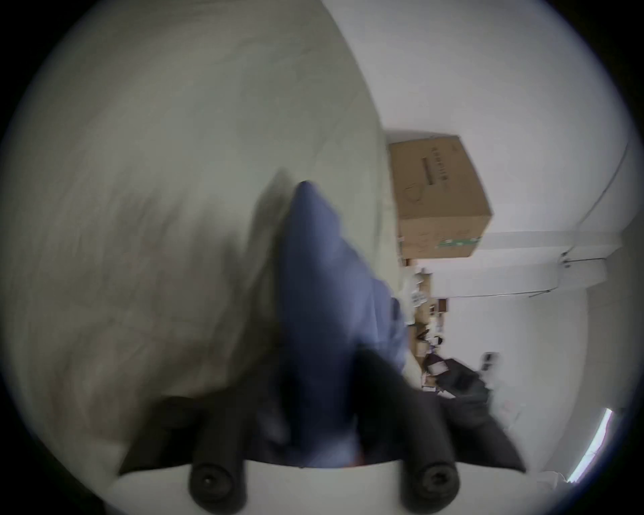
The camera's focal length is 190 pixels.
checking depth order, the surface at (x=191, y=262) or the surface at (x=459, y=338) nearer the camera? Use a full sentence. Of the surface at (x=191, y=262) and the surface at (x=459, y=338), the one in front from the camera's view is the surface at (x=191, y=262).
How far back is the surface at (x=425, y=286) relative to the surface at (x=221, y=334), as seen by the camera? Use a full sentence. The depth gap between the surface at (x=221, y=334) and the farther surface at (x=425, y=286) is 1.576 meters.
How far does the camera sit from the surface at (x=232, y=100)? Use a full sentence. Looking through the camera, the surface at (x=232, y=100) is about 0.080 meters away.
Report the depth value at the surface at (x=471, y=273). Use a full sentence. Judging by eye, the surface at (x=471, y=273) is 2.391 meters from the camera.
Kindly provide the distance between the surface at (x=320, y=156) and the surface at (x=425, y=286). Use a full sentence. The straight-line distance between the surface at (x=320, y=156) and the surface at (x=425, y=286) is 1.816 meters.
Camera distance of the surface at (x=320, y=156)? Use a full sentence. The surface at (x=320, y=156) appears at a camera distance of 0.178 meters.
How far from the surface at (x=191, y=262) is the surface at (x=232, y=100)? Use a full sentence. A string stretched from the surface at (x=232, y=100) to the surface at (x=191, y=262) would measure 0.096 meters.
